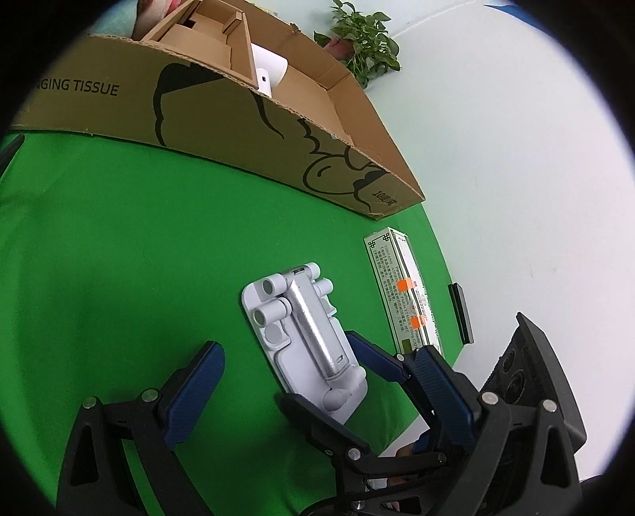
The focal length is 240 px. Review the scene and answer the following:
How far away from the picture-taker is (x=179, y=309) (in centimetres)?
10.5

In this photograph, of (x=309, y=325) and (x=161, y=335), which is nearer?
(x=161, y=335)

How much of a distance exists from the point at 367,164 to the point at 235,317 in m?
0.158

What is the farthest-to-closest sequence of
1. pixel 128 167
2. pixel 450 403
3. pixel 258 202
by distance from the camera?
pixel 258 202, pixel 128 167, pixel 450 403

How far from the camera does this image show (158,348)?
0.295 ft

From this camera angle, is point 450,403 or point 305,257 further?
point 305,257

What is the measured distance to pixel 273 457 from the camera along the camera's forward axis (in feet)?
0.351

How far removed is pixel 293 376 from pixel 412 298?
6.21 inches

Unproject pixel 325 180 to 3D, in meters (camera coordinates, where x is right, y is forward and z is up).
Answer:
(0.006, 0.203, 0.082)

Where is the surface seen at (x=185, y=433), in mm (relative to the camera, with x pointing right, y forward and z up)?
(-48, 63, -57)

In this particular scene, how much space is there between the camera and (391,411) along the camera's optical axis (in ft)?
0.660

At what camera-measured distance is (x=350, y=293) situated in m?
0.218

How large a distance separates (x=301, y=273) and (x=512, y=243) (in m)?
0.647

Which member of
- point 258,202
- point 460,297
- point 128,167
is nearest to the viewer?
point 128,167

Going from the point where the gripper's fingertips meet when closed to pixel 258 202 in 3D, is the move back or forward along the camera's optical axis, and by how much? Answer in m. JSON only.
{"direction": "forward", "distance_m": 0.041}

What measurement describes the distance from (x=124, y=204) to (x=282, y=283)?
101 mm

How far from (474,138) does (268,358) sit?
31.84 inches

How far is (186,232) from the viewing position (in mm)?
121

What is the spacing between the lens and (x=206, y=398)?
8.4 centimetres

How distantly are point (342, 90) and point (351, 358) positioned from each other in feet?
1.567

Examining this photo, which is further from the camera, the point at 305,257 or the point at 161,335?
the point at 305,257

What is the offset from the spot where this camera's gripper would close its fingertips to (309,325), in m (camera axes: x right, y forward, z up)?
(-0.005, 0.004, 0.005)

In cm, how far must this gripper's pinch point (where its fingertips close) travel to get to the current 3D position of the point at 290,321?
1.9

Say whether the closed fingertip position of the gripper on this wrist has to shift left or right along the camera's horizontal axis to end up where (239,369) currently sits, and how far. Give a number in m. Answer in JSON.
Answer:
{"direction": "left", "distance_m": 0.042}

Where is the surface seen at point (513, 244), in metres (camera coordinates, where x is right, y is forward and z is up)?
(0.525, 0.497, 0.076)

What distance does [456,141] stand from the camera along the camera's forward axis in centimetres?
59.5

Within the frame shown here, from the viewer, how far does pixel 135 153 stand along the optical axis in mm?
103
